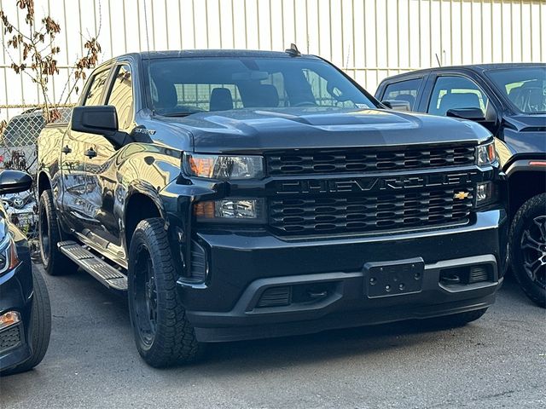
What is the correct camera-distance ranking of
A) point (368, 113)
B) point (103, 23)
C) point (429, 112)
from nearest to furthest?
point (368, 113) < point (429, 112) < point (103, 23)

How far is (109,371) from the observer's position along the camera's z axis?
189 inches

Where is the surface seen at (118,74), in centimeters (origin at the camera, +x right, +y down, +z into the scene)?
(-113, -95, 624)

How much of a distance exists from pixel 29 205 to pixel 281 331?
605 centimetres

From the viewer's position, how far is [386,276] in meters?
4.35

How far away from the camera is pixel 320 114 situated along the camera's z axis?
4930 millimetres

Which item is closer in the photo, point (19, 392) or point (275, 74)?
point (19, 392)

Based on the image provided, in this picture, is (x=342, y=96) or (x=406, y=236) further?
(x=342, y=96)

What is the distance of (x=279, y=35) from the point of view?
14.3m

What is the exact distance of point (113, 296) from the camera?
6.99 m

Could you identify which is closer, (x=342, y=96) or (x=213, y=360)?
(x=213, y=360)

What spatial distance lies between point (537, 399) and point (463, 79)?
139 inches

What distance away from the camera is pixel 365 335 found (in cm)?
536

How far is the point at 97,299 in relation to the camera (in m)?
6.86

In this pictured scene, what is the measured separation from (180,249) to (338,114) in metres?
1.27

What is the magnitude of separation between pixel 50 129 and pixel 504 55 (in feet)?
34.9

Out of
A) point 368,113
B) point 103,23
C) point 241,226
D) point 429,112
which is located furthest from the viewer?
point 103,23

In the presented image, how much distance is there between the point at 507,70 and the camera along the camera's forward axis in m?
6.94

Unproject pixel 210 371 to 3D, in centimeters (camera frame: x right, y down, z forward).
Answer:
(-35, 92, 472)

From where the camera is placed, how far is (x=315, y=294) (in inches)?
171

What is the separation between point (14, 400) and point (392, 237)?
6.96 feet

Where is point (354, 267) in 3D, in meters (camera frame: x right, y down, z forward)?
(0.41, 0.32, 4.33)

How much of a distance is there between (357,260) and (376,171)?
49 centimetres
